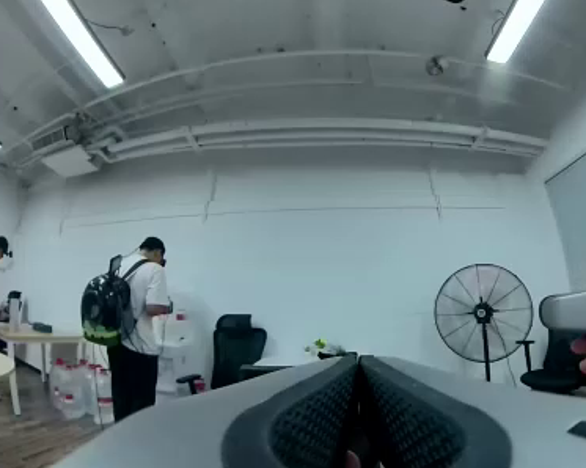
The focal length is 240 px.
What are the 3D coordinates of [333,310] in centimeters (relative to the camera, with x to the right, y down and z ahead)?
(36.5, 72.1, 217.6)

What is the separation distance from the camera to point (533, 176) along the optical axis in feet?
6.84

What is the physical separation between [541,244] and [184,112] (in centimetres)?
492.8

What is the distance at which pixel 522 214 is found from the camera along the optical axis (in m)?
2.11

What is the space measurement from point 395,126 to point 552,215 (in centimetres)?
223.8

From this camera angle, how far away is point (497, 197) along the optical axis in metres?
2.25

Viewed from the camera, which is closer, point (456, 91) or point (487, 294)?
point (487, 294)

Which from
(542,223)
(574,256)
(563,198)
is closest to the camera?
(574,256)

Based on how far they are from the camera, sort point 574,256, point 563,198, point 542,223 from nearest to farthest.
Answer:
1. point 574,256
2. point 563,198
3. point 542,223

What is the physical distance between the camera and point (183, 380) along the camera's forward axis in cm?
177.8

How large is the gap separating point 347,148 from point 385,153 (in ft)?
1.54

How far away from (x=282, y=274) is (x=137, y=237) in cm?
187.7

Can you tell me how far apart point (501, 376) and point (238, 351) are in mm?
2701

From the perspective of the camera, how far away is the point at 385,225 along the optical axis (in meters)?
2.37

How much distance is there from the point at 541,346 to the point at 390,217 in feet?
7.61

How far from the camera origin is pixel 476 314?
1529 millimetres

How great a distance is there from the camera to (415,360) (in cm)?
187.7

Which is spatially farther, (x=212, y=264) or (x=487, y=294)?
(x=212, y=264)

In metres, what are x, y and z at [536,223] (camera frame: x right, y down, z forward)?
(3.002, -0.160, 2.029)

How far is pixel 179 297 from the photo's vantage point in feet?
7.76

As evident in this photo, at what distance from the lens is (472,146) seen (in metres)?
2.10

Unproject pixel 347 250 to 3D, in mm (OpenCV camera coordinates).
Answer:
(542, 165, 2347)
